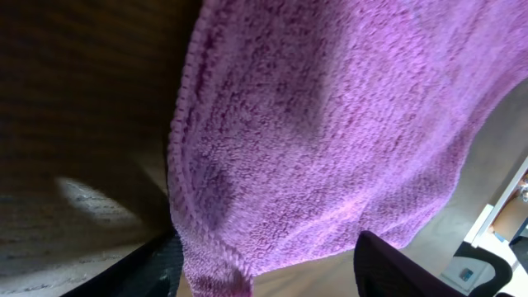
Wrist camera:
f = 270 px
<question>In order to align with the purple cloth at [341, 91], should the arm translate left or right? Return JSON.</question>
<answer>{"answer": "right"}</answer>
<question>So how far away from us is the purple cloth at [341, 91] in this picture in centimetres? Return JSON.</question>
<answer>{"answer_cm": 12.2}</answer>
